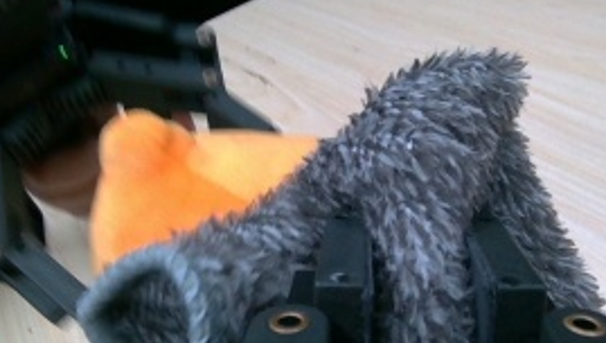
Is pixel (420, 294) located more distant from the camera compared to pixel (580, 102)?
Nope.
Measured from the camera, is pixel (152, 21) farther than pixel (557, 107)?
Nope.
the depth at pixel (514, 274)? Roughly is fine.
69 mm.
